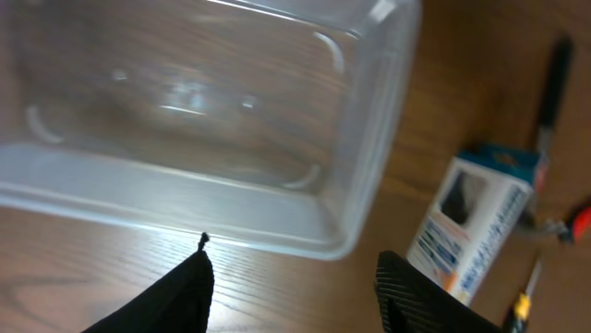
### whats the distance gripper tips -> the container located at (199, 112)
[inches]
Around 8.8 in to the container located at (199, 112).

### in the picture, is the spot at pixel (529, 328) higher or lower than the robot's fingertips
In the picture, the spot at pixel (529, 328) appears lower than the robot's fingertips.

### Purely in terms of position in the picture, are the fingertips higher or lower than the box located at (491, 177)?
The fingertips are lower in the picture.

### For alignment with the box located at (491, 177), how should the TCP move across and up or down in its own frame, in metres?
It's 0.161 m right and 0.038 m down in the gripper's frame.

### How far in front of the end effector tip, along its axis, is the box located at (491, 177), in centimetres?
Estimated 14.6 cm.

